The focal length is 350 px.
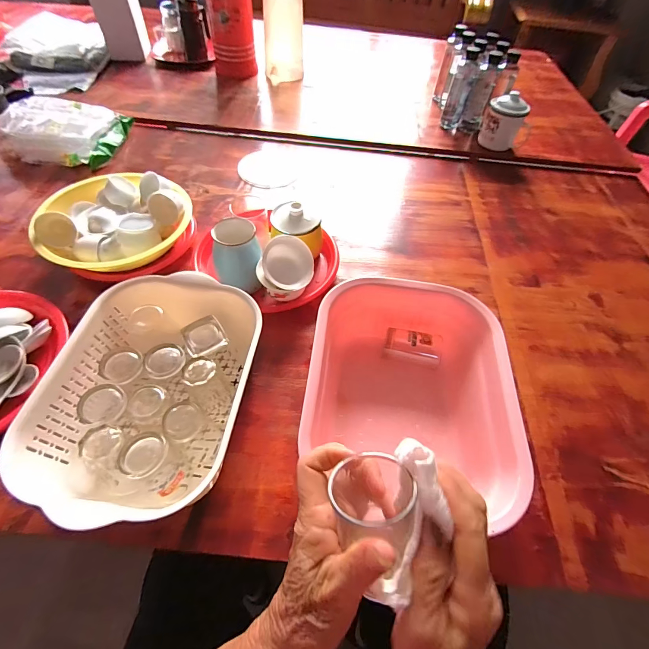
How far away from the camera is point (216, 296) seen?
1.602 ft

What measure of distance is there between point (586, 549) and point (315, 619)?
38.8 cm

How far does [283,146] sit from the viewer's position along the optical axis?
0.89m

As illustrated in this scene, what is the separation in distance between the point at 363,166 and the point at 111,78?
0.85 meters

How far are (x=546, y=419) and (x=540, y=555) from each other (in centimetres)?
17.1

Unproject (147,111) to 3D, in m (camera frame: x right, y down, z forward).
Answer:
(-0.470, -0.563, 0.916)

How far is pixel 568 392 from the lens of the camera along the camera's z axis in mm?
514

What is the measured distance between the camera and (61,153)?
77.7 cm

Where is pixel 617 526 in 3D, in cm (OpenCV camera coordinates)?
(35.5, 24.5, 41.9)

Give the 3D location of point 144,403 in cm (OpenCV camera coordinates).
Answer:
(-20.7, 9.1, 39.7)

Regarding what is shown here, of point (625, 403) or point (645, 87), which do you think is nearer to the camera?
point (625, 403)

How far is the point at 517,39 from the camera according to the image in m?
1.83

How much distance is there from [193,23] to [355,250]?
3.240 ft

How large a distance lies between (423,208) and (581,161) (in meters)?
0.49

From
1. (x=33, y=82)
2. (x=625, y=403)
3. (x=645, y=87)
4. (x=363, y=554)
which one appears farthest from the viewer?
(x=645, y=87)

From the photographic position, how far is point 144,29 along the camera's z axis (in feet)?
3.66

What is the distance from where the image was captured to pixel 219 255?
1.762ft

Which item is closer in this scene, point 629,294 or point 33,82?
point 629,294

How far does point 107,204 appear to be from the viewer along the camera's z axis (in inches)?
25.07

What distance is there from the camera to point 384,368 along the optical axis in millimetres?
526

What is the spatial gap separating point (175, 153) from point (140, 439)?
74.5 cm

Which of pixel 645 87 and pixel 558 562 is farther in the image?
pixel 645 87

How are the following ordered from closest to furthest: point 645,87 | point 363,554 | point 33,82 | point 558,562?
point 363,554 → point 558,562 → point 33,82 → point 645,87
